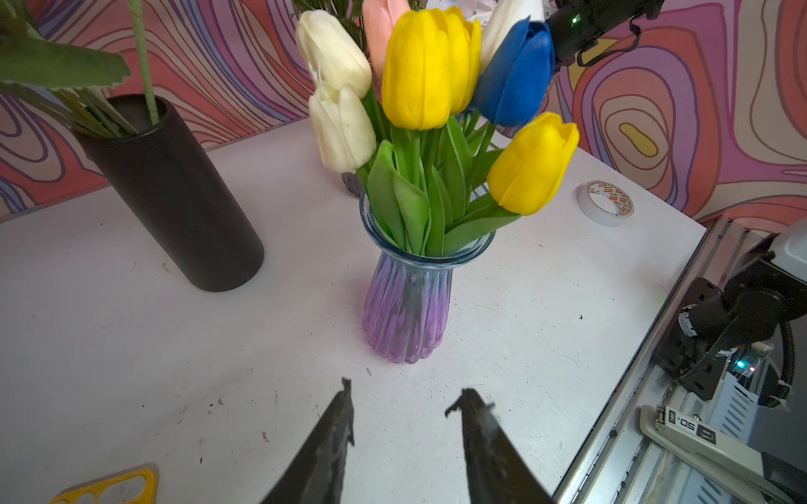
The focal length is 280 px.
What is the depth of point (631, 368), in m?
0.380
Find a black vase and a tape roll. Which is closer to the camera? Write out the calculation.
Black vase: at (158, 169), depth ≈ 24.3 cm
Tape roll: at (606, 205), depth ≈ 52.9 cm
Comparison: 24.3 < 52.9
Closer to the camera: black vase
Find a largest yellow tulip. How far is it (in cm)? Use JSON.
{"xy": [435, 43], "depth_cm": 11.4}
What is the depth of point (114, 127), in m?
0.231
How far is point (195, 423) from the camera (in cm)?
29.7
